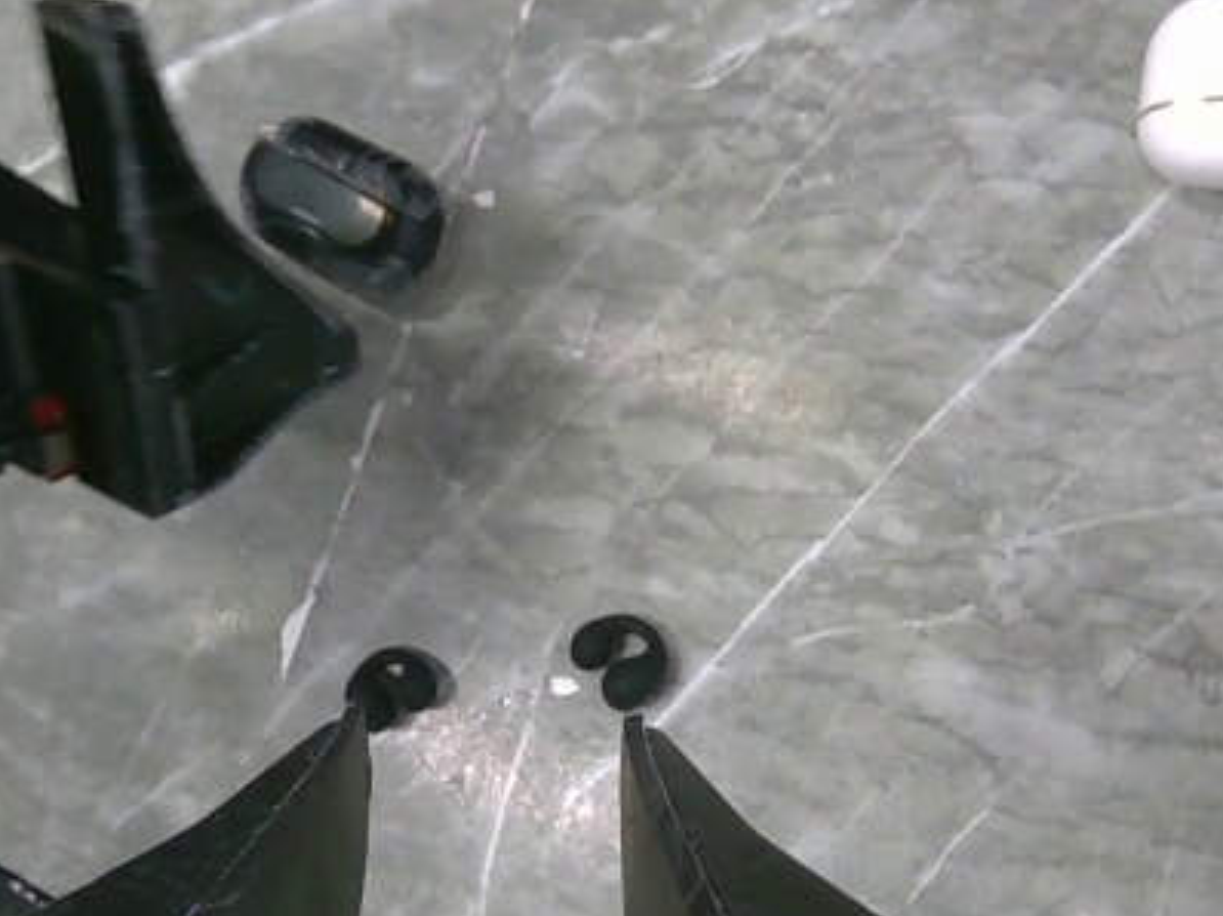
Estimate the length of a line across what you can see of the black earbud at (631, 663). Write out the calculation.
Real size ≈ 2.6 cm
Opposite edges: (596, 622), (657, 695)
Size in the image = √((657 − 596)² + (695 − 622)²) = 95 px
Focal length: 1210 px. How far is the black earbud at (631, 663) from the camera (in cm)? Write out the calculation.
Distance from the camera = focal length × real size ÷ size in the image = 1210 × 2.6 ÷ 95 = 33.1 cm
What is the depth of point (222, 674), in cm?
37.6
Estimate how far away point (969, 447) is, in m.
0.303
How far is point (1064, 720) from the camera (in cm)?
29.4
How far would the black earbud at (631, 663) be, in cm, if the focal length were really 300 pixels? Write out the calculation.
Distance from the camera = focal length × real size ÷ size in the image = 300 × 2.6 ÷ 95 = 8.2 cm
